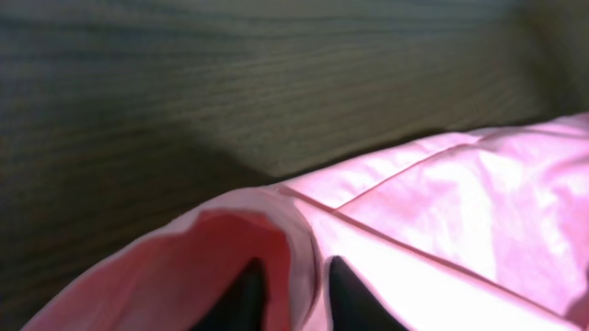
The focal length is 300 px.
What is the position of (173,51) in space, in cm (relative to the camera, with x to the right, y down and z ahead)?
(-5.9, -5.5, 14.3)

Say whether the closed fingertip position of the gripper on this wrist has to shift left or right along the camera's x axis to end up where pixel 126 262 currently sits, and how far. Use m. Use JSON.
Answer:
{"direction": "left", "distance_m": 0.058}

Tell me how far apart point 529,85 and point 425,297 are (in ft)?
0.80

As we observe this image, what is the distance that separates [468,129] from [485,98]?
0.144 ft

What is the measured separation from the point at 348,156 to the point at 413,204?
45 mm

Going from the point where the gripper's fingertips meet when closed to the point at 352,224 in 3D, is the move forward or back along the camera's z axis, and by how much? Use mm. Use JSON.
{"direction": "forward", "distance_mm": 52}

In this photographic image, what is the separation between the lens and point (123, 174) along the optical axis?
11.8cm

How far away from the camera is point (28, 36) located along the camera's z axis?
120mm

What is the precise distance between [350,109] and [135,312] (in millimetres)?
142

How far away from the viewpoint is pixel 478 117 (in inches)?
8.93

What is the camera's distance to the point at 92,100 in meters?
0.12

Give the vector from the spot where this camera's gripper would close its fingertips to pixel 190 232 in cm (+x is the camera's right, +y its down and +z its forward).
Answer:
(-3.8, -0.9, 1.5)

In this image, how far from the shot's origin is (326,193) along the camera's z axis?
148 mm

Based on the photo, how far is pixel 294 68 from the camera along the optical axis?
170 millimetres

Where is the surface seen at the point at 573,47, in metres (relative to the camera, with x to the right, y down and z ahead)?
(0.329, -0.141, 0.352)

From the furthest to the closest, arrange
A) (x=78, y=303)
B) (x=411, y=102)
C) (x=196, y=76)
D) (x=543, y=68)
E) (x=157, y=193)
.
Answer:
(x=543, y=68)
(x=411, y=102)
(x=196, y=76)
(x=157, y=193)
(x=78, y=303)

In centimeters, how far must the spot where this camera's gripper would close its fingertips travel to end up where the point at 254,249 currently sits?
2.3

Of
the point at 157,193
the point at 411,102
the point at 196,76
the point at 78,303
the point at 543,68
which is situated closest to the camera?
the point at 78,303

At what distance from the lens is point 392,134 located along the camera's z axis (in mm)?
184

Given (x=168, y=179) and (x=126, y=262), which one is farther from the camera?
(x=168, y=179)

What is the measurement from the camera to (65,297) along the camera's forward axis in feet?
0.32

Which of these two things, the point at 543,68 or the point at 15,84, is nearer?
the point at 15,84

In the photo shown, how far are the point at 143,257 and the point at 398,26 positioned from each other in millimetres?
223

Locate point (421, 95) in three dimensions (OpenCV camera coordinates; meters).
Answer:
(0.086, -0.049, 0.207)

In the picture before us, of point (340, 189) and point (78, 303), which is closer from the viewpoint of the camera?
point (78, 303)

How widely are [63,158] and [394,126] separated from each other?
16.8 cm

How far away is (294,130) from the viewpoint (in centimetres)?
15.6
